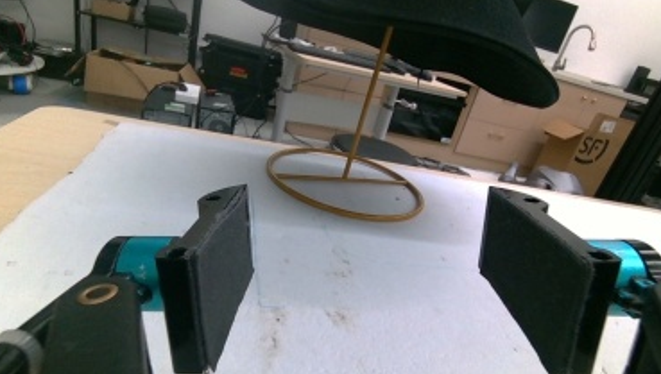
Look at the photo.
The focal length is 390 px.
which nearer point <137, 217> vs point <572, 170> ... point <137, 217>
hat (x, y) ... <416, 22>
range to point <60, 95> ... 2.38 m
